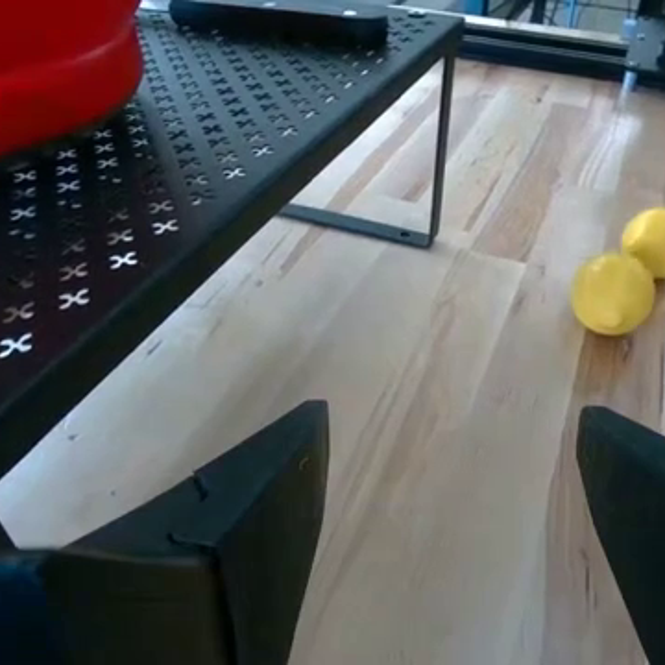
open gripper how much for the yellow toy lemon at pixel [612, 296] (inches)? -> 1.7 in, roughly.
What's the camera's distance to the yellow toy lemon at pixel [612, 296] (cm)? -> It's roughly 31.3 cm from the lens.
